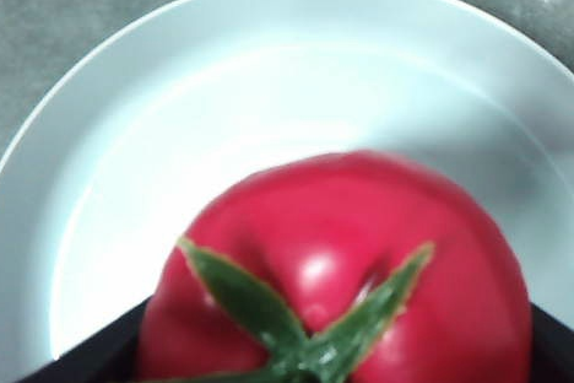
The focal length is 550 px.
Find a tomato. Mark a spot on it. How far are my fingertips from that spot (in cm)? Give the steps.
Where the fingertips would meet: pixel (333, 305), depth ≈ 12.3 cm
Tomato: pixel (323, 228), depth ≈ 8.1 cm
Ahead = object depth - fingertip depth = 8.1 - 12.3 = -4.2 cm
Right of the fingertips ≈ -0.2 cm
Down from the fingertips ≈ -2.1 cm
Straight-line distance = sqrt(ahead^2 + right^2 + down^2) = sqrt((-4.2)^2 + (-0.2)^2 + (-2.1)^2) = 4.7 cm
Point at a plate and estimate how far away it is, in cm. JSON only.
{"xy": [252, 75], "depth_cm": 16.0}
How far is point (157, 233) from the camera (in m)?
0.161
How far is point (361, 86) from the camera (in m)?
0.156
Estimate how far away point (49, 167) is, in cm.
16.0
